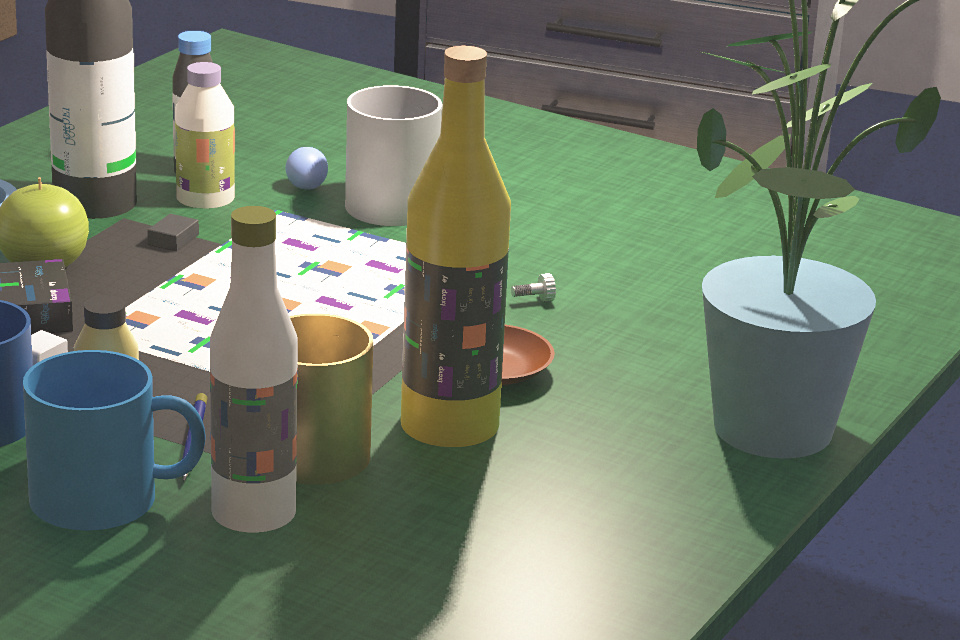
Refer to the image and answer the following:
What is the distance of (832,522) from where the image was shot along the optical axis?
2.83 m

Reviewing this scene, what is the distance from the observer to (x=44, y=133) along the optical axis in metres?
2.26

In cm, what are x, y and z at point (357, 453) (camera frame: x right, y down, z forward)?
(-9.0, 9.8, 168.7)

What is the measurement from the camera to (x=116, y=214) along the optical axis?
2.09 m

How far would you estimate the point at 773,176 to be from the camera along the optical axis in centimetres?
161.2

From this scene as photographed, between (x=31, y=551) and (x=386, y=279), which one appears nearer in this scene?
(x=31, y=551)

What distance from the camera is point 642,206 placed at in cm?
216.0

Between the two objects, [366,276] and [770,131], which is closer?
[366,276]

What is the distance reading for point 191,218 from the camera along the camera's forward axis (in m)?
2.05

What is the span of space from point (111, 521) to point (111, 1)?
0.58 metres

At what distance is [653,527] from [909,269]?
524 millimetres

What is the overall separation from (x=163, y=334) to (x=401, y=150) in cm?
30.8

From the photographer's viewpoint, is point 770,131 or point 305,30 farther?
point 305,30

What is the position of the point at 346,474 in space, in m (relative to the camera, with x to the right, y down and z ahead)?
(-0.098, 0.113, 1.687)

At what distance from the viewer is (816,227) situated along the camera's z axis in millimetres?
2134

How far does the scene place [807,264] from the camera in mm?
1780

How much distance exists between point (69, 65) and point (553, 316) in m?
0.48
